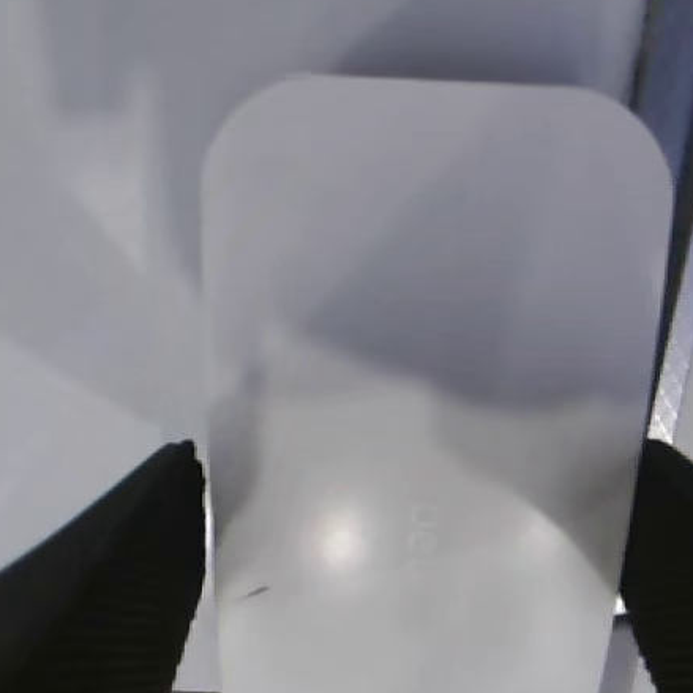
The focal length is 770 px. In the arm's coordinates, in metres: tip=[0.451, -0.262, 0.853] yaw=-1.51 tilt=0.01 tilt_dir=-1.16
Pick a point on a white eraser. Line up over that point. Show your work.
White eraser: pixel (428, 338)
Going straight down, the gripper lands at: (408, 488)
Error right in the image ≈ 0.003 m
Error up in the image ≈ 0.029 m
Image right, in the arm's axes = (cos(yaw), sin(yaw)) = (cos(-1.51), sin(-1.51)) = (0.061, -0.998)
Image up, in the arm's axes = (-sin(yaw), cos(yaw)) = (0.998, 0.061)
Move = error right × image right + error up × image up = 0.003 × (0.061, -0.998) + 0.029 × (0.998, 0.061) = (0.029, -0.001) m
New position = tip + move = (0.451, -0.262) + (0.029, -0.001) = (0.480, -0.263) m
Distance to move = √(0.029² + (-0.001)²) = 0.029 m
Lined up already (within 0.02 m)? 0.029 ≥ 0.02, so no
